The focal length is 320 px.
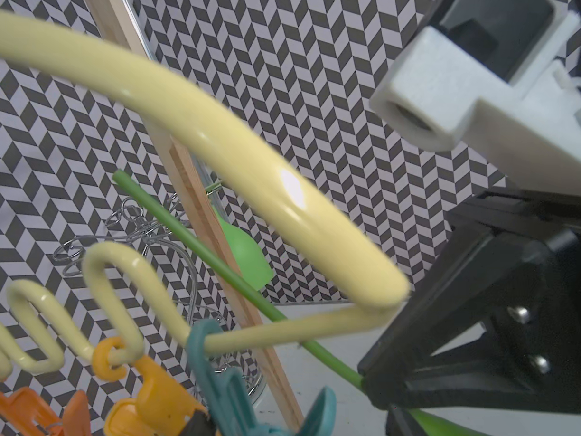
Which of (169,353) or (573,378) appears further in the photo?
(169,353)

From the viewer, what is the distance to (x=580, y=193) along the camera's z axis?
0.12 metres

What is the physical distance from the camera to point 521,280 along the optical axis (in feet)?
0.36

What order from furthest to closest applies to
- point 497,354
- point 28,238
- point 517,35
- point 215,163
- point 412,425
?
point 28,238 > point 497,354 > point 517,35 > point 412,425 > point 215,163

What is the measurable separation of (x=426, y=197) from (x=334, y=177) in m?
0.17

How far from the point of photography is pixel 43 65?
0.160 feet

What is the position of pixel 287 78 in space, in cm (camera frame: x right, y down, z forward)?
(-0.4, -22.5, 56.8)

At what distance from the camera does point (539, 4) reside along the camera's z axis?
100 mm

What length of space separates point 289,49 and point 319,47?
0.168 feet

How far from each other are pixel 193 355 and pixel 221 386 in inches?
0.45

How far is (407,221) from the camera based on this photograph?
62.0 cm

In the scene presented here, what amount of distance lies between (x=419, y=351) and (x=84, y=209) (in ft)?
1.74

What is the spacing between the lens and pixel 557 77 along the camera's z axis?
11.0cm

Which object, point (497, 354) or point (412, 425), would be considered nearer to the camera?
point (412, 425)

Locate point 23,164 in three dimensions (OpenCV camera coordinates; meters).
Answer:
(-0.365, -0.067, 0.429)

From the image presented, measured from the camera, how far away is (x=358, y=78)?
0.54 meters

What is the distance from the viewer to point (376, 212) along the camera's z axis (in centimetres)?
63.1

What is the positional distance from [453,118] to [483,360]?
3.89 inches

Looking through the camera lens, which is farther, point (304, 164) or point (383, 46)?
point (304, 164)

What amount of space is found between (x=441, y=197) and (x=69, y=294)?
62.7cm

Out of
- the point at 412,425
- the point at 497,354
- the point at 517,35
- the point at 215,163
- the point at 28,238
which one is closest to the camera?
the point at 215,163

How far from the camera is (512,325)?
120mm

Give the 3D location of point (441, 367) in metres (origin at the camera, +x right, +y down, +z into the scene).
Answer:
(0.065, 0.061, 0.136)
